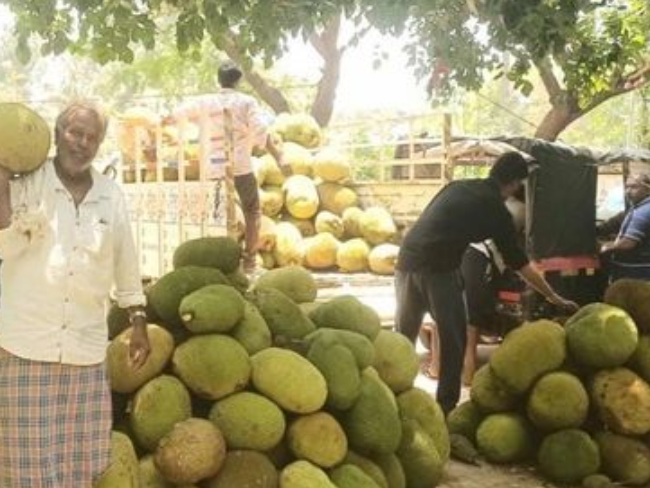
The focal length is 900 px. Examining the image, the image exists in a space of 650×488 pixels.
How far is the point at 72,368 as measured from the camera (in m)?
3.60

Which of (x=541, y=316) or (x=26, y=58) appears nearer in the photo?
(x=26, y=58)

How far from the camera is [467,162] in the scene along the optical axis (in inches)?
352

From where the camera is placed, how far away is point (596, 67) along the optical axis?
6.95m

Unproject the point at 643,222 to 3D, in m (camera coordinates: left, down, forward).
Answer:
(-2.55, -0.18, 7.77)

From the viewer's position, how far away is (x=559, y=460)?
5071 millimetres

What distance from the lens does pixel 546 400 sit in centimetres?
516

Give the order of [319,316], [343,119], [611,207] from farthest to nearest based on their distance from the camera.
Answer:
[343,119]
[611,207]
[319,316]

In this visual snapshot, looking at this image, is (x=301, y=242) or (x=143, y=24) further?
(x=301, y=242)

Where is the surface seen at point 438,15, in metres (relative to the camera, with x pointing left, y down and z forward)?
(-0.70, -1.44, 5.79)

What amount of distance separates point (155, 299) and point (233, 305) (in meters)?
0.39

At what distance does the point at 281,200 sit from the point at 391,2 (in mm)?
8410

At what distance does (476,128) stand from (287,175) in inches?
1030

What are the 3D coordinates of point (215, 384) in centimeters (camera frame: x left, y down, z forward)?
(50, 63, 402)

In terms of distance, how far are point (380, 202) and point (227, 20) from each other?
8.69 meters

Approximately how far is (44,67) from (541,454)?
4088 cm

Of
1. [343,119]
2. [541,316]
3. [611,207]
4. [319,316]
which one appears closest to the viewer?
[319,316]

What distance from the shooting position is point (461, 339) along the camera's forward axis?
5.65 meters

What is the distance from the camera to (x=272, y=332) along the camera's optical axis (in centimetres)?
455

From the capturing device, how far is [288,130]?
14.1 meters

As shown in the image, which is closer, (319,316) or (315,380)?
(315,380)

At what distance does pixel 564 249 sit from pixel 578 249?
16 centimetres

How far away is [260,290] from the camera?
4.86m
